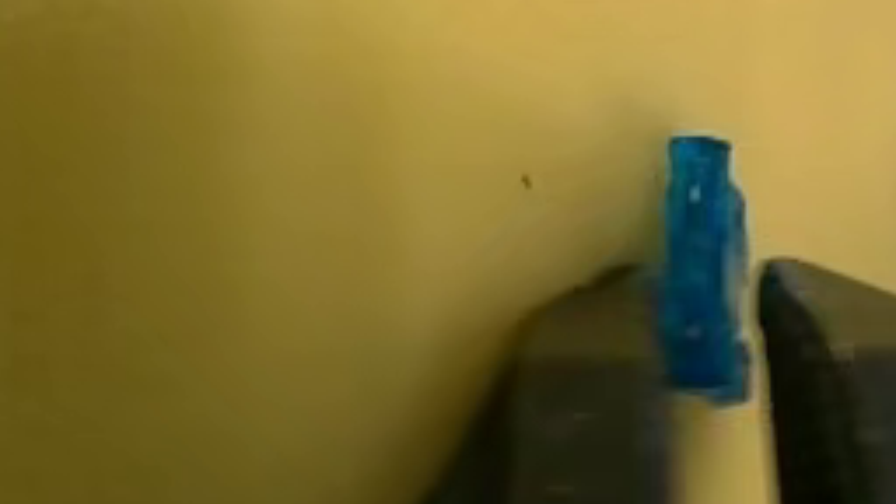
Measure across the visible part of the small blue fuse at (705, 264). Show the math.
Physical size ≈ 2.0 cm
Edge pixels: (705, 138), (705, 397)
Size in pixels = 397 - 138 = 259 px
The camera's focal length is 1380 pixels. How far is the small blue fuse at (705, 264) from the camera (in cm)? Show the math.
Depth = focal length * physical size / size in pixels = 1380 * 2.0 / 259 = 10.7 cm
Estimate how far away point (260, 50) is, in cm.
7.2
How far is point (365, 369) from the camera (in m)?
0.08
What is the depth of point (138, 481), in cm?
6.4
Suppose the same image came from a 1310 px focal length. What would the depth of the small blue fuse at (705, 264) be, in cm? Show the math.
Depth = focal length * physical size / size in pixels = 1310 * 2.0 / 259 = 10.1 cm
